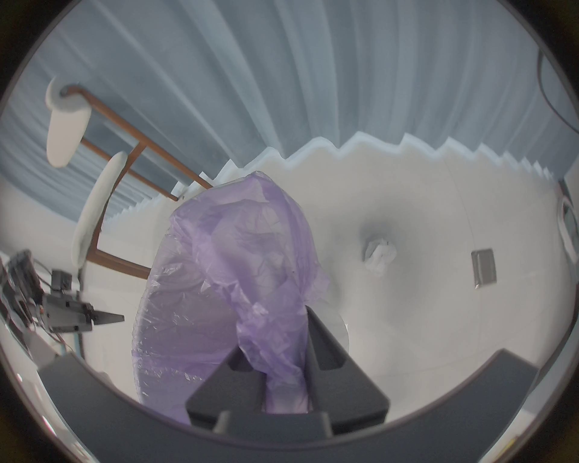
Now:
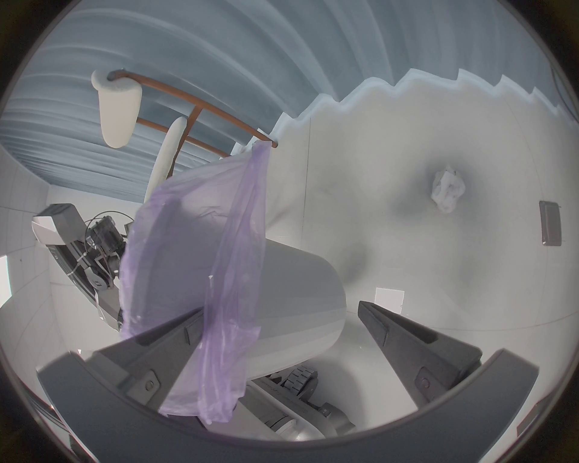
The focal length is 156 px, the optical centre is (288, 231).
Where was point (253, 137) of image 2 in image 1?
[195, 182]
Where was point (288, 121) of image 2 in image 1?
[233, 169]
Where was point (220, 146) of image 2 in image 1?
[161, 184]
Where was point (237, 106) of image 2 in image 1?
[183, 148]
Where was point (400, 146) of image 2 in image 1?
[338, 209]
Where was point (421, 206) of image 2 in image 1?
[355, 268]
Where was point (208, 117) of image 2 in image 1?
[151, 154]
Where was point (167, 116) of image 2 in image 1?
[111, 143]
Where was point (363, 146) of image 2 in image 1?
[303, 207]
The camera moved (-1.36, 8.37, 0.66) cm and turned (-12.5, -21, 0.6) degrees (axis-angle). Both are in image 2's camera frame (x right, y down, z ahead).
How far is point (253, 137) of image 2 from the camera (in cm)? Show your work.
In image 1: (195, 182)
Lens distortion: too large to triangulate
Depth by eye ≈ 79.2 cm
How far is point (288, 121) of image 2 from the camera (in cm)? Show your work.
In image 1: (233, 169)
Lens distortion: too large to triangulate
Depth by eye ≈ 65.0 cm
